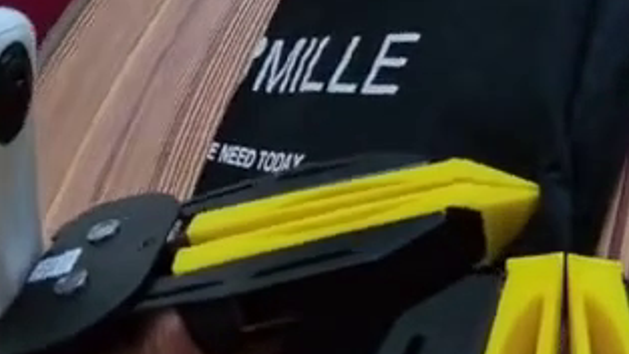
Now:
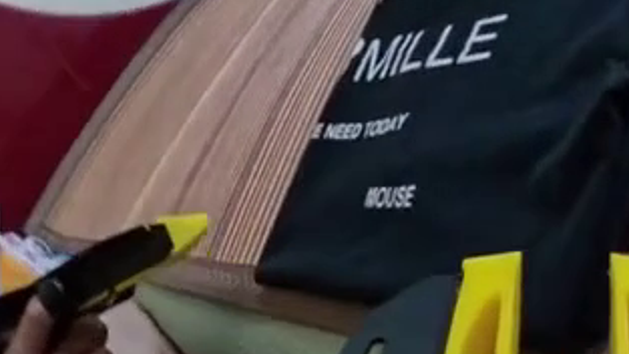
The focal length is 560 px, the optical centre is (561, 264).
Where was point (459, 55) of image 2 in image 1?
[363, 82]
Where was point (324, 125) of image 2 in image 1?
[219, 145]
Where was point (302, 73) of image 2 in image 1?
[206, 74]
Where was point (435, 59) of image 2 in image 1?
[337, 81]
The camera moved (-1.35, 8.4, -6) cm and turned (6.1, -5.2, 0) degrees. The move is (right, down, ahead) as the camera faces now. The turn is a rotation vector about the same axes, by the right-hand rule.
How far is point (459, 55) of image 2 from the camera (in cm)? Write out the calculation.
Same point in image 1: (363, 82)
Lens distortion: too large to triangulate
Depth ≈ 41.0 cm
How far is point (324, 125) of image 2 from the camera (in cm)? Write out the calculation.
Same point in image 1: (219, 145)
Lens distortion: too large to triangulate
Depth ≈ 47.0 cm
